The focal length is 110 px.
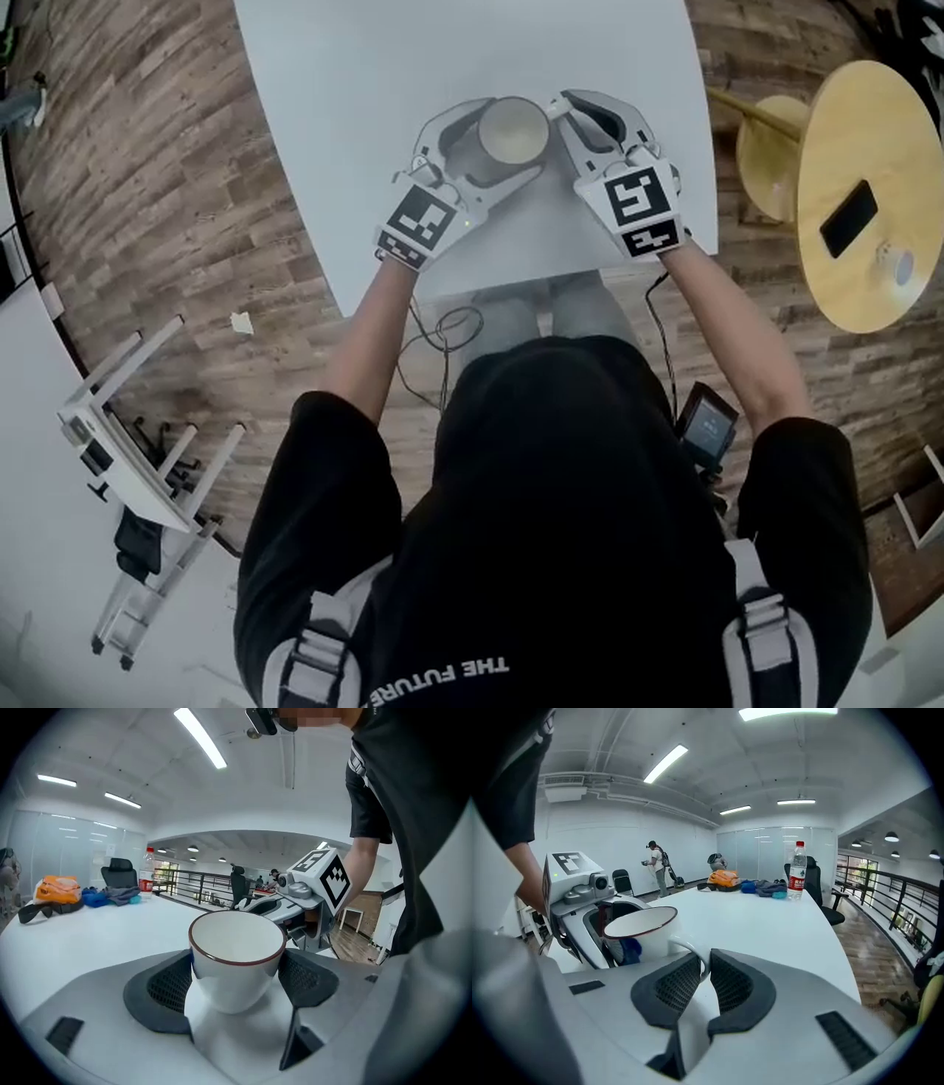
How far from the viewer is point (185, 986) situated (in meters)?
0.066

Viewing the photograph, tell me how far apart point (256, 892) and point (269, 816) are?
1893 millimetres

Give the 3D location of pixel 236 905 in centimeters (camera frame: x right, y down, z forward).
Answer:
(-2.0, 13.1, 169.5)

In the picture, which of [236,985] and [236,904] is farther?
[236,904]

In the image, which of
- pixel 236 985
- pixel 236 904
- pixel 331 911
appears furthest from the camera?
pixel 236 904

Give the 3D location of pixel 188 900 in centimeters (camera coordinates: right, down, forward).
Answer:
(-163.0, 11.0, 345.5)

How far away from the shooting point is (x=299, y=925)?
0.489ft

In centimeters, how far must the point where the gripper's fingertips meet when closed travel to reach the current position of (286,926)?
6.9

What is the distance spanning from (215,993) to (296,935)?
14.7cm

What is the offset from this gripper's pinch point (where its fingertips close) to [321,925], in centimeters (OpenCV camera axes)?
(10.6, -1.5, 1.8)

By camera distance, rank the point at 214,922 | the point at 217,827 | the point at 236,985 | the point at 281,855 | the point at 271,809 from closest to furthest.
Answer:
the point at 236,985 → the point at 214,922 → the point at 271,809 → the point at 217,827 → the point at 281,855

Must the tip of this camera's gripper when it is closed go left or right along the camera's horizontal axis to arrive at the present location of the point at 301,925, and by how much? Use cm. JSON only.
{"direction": "right", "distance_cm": 8.8}

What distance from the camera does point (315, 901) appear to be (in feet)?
0.406

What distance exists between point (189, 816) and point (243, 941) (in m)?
4.260

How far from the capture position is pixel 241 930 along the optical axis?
0.085 metres

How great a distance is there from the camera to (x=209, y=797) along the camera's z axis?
2693 millimetres

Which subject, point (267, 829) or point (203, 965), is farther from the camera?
point (267, 829)

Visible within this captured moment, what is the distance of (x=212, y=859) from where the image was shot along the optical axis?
16.860 ft

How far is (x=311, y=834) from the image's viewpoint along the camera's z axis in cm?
201.6

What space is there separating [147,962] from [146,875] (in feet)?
1.597

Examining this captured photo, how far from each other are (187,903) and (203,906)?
0.542 meters

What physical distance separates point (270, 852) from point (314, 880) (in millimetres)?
5268

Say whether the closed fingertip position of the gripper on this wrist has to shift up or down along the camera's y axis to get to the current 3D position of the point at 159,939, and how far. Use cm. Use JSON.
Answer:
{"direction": "down", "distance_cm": 3.9}

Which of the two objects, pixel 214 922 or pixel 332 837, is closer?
pixel 214 922

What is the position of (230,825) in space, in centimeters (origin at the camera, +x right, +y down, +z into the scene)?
(-18.7, -184.6, 259.7)

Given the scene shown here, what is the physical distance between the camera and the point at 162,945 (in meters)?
0.185

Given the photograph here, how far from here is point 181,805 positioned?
3.065 metres
